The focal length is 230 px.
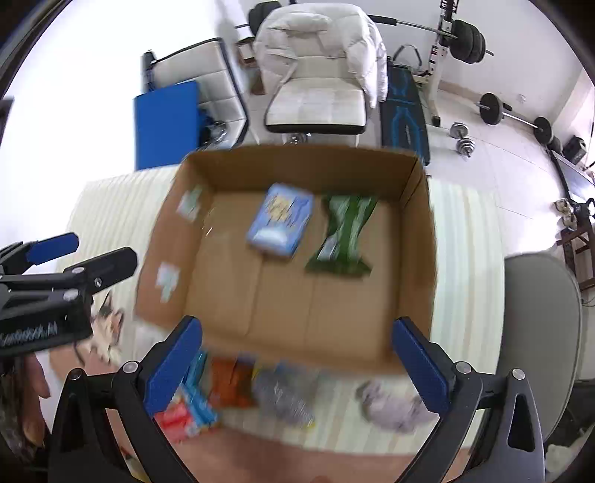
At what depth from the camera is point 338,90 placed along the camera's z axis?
862mm

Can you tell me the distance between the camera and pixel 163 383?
0.215ft

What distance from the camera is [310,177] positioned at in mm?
314

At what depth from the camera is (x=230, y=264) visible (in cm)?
33.6

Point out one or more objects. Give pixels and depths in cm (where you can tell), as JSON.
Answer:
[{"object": "green packet", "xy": [343, 232], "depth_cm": 27.7}, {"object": "grey chair", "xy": [539, 316]}, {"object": "white armchair", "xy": [316, 86], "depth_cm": 89.3}, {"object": "blue panel", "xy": [165, 123], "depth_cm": 71.8}, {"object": "striped mat", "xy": [464, 260], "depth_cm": 28.9}, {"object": "open cardboard box", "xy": [238, 163], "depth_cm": 30.9}]

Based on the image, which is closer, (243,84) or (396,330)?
(396,330)

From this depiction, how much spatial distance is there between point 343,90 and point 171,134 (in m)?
0.783

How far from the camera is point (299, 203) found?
31.7 centimetres

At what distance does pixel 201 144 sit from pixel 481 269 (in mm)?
1038

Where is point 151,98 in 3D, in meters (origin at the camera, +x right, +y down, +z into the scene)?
(-0.603, -0.646, 0.653)

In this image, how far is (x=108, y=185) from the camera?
480mm

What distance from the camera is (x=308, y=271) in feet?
1.032

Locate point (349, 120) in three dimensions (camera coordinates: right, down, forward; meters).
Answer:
(0.216, -0.531, 0.790)

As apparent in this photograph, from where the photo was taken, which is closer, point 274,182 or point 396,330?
point 396,330

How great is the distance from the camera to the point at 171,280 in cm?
30.2

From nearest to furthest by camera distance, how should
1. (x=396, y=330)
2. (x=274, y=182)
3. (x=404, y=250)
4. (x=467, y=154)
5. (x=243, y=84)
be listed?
(x=396, y=330)
(x=404, y=250)
(x=274, y=182)
(x=467, y=154)
(x=243, y=84)

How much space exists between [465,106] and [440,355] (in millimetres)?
2273

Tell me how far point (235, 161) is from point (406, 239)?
0.860 ft
